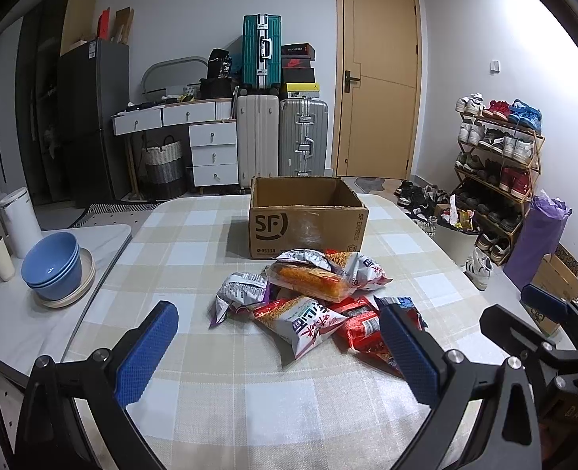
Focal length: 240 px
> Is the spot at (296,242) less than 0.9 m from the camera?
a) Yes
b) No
a
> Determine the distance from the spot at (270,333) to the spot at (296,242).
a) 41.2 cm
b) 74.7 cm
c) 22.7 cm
c
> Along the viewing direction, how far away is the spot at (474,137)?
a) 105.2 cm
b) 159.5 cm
b
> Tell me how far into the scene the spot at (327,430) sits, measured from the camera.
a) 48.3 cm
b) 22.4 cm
b
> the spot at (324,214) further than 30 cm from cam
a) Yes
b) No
a
